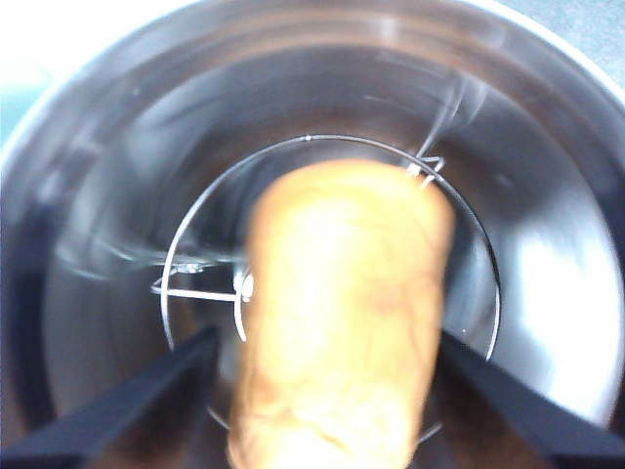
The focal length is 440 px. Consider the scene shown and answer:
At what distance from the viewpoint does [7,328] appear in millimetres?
96

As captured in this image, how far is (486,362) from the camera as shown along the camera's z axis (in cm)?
9.8

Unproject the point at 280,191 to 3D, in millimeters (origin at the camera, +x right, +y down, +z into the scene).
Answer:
(-9, -10, 100)

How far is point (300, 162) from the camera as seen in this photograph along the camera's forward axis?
0.145m

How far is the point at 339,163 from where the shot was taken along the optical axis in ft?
0.329

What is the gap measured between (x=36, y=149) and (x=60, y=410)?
61mm

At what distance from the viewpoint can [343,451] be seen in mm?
87

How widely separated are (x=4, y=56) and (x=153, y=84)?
0.168 m

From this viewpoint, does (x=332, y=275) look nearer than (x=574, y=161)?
Yes

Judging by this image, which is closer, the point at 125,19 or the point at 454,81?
the point at 454,81

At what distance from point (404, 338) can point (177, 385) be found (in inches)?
1.95

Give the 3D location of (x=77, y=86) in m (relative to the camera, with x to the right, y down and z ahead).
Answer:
(-0.052, -0.031, 0.094)

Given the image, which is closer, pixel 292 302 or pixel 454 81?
pixel 292 302

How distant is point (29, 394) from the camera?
100 millimetres

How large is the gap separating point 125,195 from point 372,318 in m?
0.075

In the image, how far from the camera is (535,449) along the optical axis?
0.070 meters

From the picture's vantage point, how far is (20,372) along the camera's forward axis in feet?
0.323

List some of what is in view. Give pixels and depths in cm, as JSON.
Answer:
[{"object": "shiny steamer", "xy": [547, 195], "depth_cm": 12.9}, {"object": "orange-brown potato", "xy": [342, 313], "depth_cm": 9.1}]
